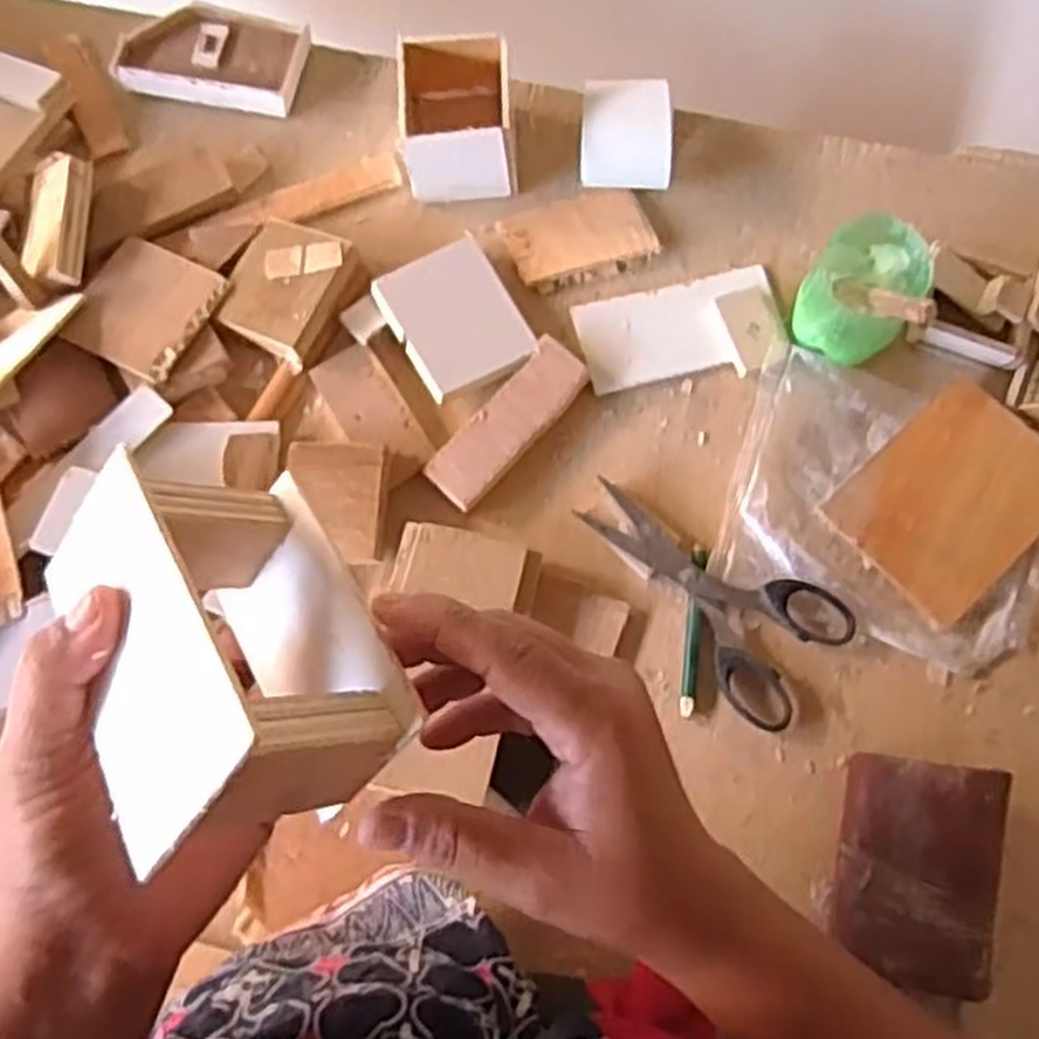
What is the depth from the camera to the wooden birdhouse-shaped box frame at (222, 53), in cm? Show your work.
Opposite edges: (119, 44), (303, 74)
Real span across the line of sight: about 11.8 cm
Apparent span = sqrt((303 - 119)^2 + (74 - 44)^2) = 186 px
Focal length: about 940 px
Distance = focal length * real span / apparent span = 940 * 11.8 / 186 = 59.6 cm
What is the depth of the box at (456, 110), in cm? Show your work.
Opposite edges: (456, 37), (456, 203)
Real span across the line of sight: about 9.8 cm
Apparent span = 203 - 37 = 166 px
Distance = focal length * real span / apparent span = 940 * 9.8 / 166 = 55.5 cm
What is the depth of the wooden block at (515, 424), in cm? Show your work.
Opposite edges: (573, 353), (442, 496)
Real span across the line of sight: about 10.8 cm
Apparent span = sqrt((573 - 442)^2 + (496 - 353)^2) = 194 px
Distance = focal length * real span / apparent span = 940 * 10.8 / 194 = 52.3 cm
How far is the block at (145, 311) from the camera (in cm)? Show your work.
Opposite edges: (181, 256), (107, 363)
Real span across the line of sight: about 7.4 cm
Apparent span = sqrt((181 - 107)^2 + (363 - 256)^2) = 130 px
Distance = focal length * real span / apparent span = 940 * 7.4 / 130 = 53.5 cm
